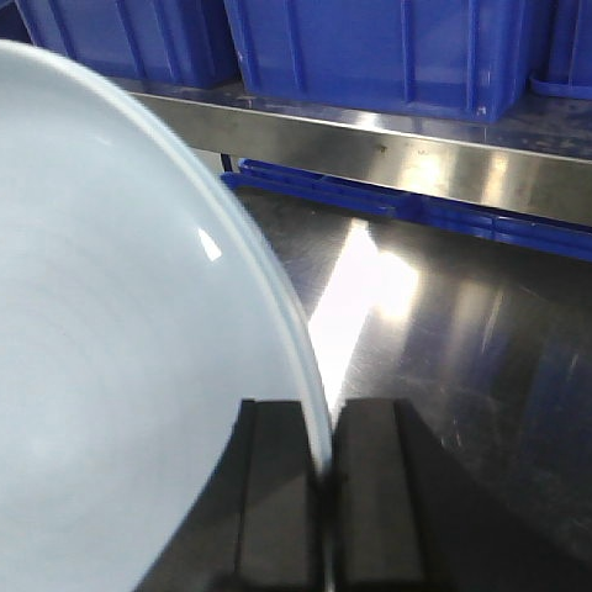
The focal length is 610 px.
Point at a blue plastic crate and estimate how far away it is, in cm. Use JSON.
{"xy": [438, 58], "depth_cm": 57.6}
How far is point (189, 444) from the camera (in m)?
0.136
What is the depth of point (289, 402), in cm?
10.8
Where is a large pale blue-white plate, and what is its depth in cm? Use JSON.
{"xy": [112, 302], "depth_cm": 13.7}
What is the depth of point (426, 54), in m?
0.581
